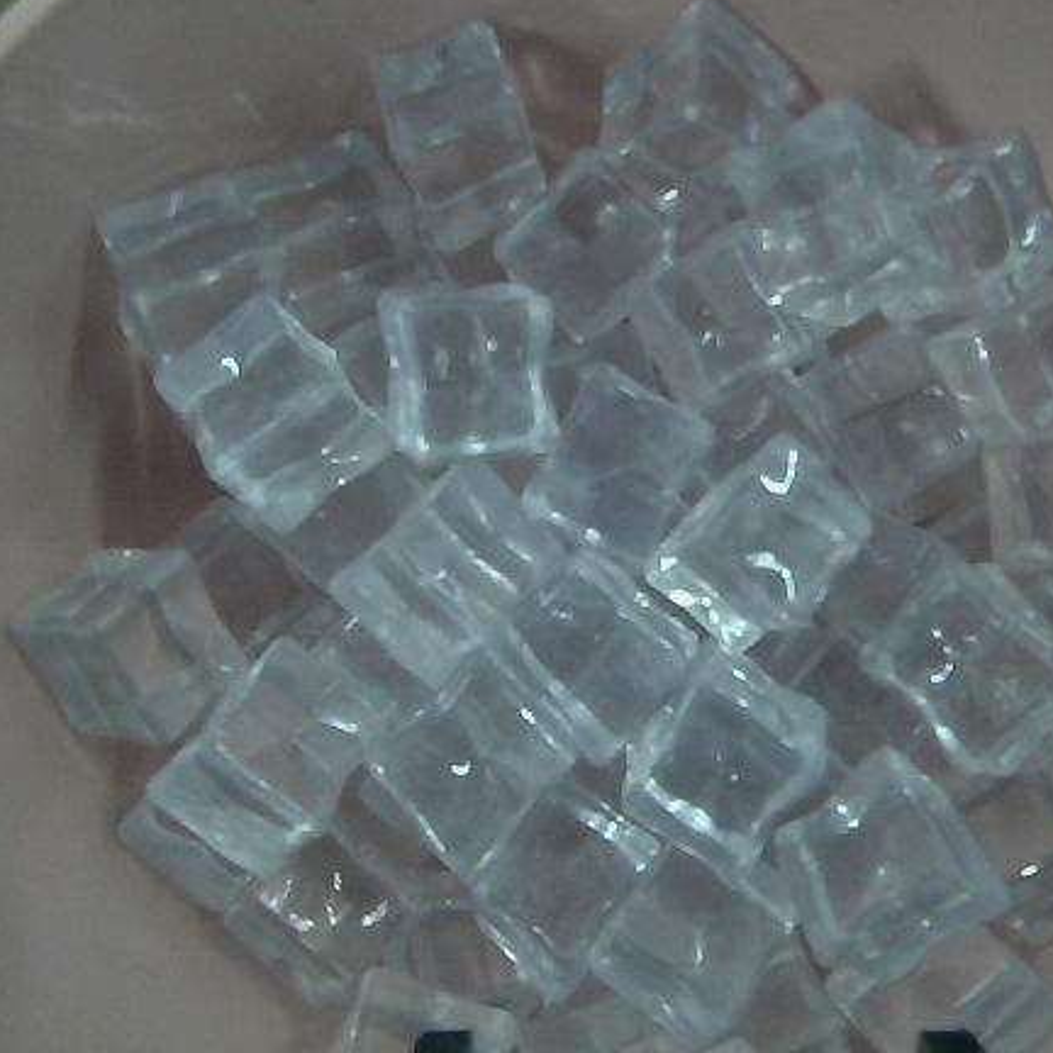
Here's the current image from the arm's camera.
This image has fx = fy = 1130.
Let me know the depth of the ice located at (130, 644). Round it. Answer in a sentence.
The distance between the lens and the ice located at (130, 644) is 16 cm.
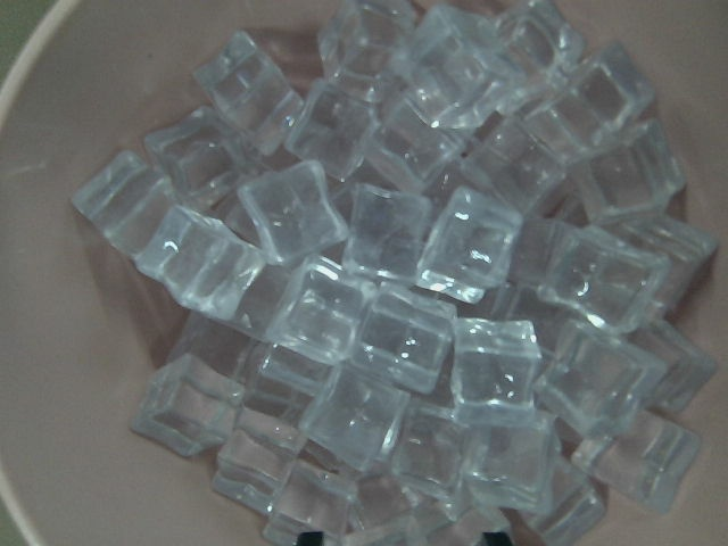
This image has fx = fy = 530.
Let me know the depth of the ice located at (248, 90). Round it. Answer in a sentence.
The distance between the lens and the ice located at (248, 90) is 15 cm.
